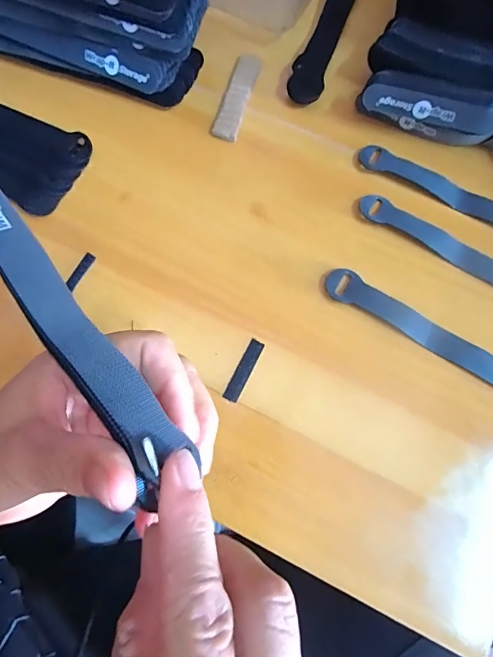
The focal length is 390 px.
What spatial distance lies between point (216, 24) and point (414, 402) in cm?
36.5

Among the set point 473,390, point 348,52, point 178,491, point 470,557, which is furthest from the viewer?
point 348,52

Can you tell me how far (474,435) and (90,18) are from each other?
0.407 metres

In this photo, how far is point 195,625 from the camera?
102 millimetres

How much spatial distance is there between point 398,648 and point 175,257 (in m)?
0.322

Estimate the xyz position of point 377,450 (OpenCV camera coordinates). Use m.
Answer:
(0.089, 0.082, 0.267)

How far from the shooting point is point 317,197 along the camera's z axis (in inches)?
12.60

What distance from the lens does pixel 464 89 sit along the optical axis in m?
0.294

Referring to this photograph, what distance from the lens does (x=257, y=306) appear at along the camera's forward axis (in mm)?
291

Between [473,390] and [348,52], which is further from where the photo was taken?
[348,52]

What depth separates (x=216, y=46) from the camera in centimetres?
35.3

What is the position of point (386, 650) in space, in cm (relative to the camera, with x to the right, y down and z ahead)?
(9.8, 22.5, 27.5)

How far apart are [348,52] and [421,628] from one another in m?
0.445

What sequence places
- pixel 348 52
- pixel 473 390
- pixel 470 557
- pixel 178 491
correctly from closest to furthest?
pixel 178 491 → pixel 470 557 → pixel 473 390 → pixel 348 52

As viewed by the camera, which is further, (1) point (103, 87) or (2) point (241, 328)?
(1) point (103, 87)

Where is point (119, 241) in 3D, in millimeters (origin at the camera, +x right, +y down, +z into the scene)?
(-100, -68, 308)

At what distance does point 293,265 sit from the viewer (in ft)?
0.983

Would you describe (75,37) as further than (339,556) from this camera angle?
Yes

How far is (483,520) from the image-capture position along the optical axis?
253mm

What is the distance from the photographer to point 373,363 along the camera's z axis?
0.282 meters

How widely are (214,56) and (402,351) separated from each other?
303 millimetres

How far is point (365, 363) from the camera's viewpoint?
0.282 metres

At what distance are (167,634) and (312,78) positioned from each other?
1.226 feet
